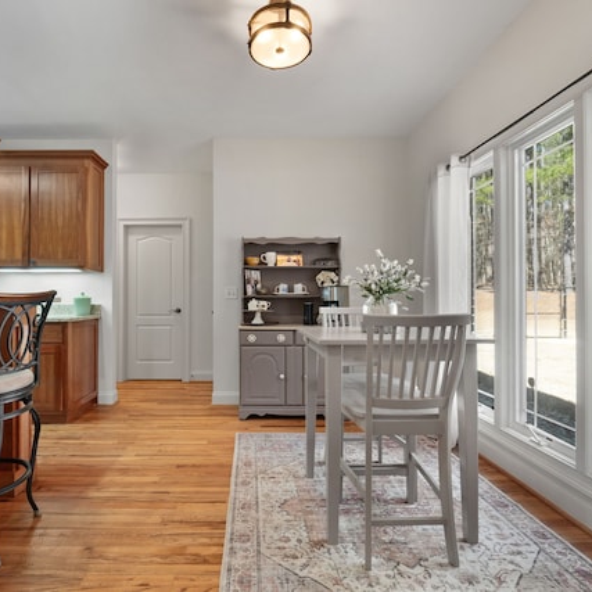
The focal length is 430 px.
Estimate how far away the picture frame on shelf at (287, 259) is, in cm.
434.8
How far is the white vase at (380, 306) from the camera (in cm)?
255.1
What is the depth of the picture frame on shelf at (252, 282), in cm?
435.9
